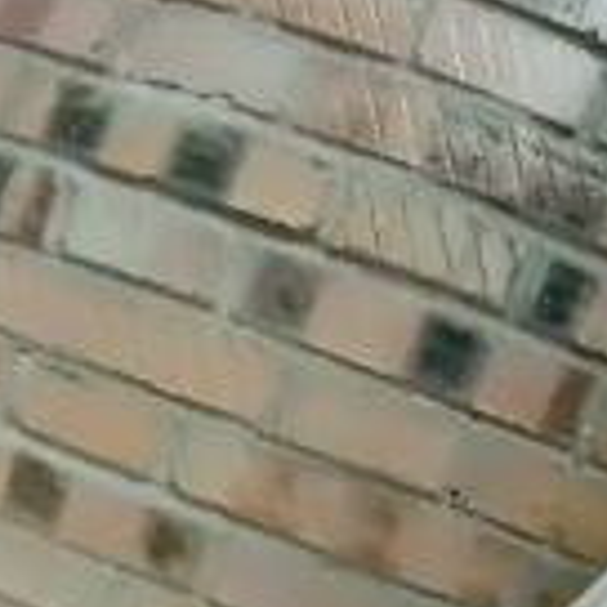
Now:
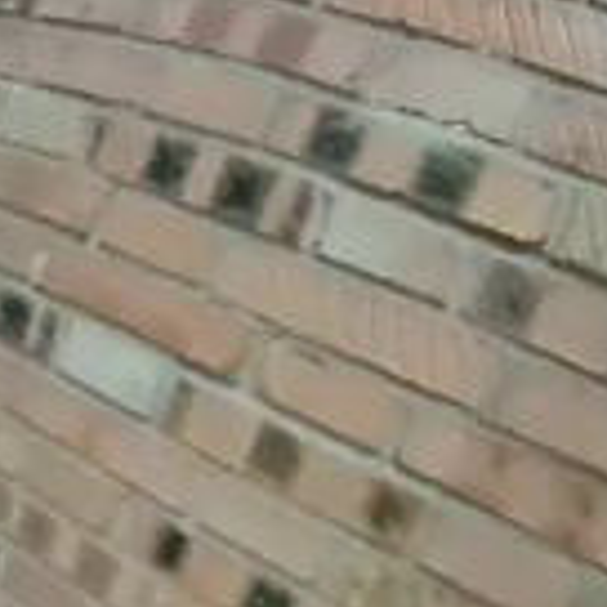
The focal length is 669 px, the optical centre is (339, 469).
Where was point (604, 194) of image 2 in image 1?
[384, 171]
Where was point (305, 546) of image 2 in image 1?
[81, 590]
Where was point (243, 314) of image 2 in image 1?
out of view
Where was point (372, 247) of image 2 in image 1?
[124, 242]
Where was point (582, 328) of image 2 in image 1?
[366, 322]
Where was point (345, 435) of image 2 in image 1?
[111, 460]
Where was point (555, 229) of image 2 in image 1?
[331, 213]
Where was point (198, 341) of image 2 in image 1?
out of view
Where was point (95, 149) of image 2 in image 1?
out of view
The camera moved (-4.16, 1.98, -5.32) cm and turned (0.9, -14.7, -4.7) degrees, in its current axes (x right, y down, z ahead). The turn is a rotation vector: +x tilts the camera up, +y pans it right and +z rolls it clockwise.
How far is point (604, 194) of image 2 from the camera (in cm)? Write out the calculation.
Match in image 1: (384, 171)
Lens distortion: too large to triangulate
Depth: about 42.2 cm
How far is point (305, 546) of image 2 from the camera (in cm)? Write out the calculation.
Match in image 1: (81, 590)
Lens distortion: too large to triangulate
Depth: about 52.8 cm
